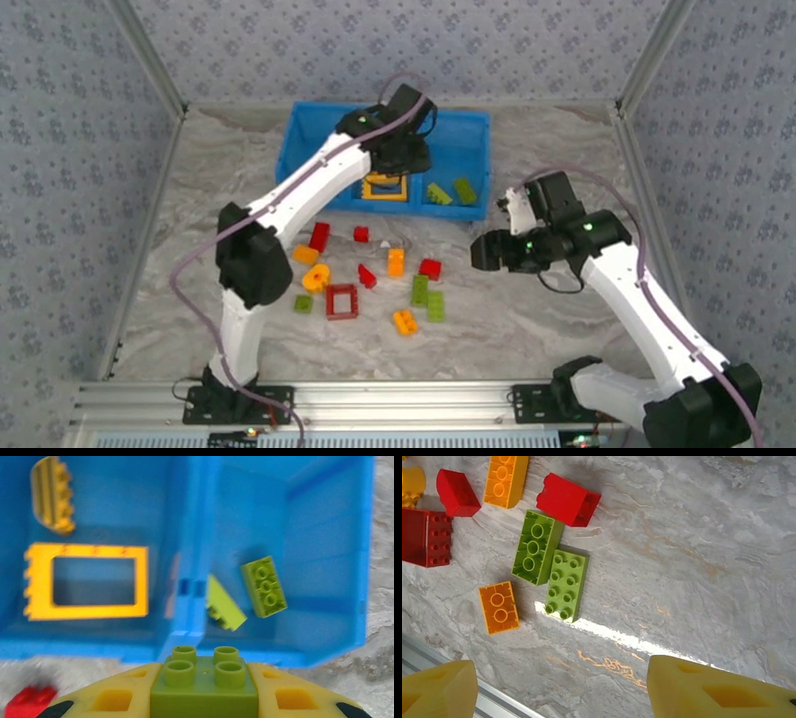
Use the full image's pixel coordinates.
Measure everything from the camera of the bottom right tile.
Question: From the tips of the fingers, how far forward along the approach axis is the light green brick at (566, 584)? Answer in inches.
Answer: 6.3 in

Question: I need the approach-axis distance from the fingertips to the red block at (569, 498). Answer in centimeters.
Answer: 16.3 cm

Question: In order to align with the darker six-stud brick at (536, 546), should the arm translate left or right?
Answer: left

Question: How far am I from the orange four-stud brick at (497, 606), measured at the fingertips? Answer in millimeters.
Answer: 206 mm

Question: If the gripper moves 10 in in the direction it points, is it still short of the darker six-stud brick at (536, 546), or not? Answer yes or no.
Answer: no

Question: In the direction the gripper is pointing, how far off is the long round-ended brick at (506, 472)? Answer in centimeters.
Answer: 21.4 cm

